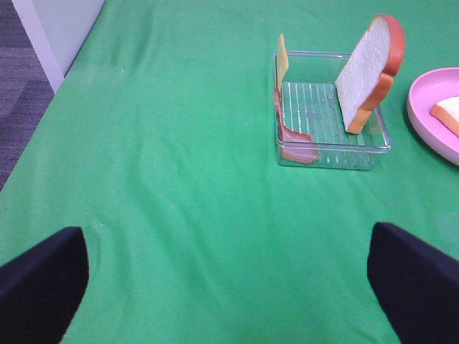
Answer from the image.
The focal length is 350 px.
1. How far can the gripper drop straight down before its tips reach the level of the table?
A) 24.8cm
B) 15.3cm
A)
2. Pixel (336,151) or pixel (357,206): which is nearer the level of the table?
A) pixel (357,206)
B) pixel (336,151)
A)
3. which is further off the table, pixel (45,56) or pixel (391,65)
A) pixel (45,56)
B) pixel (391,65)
B)
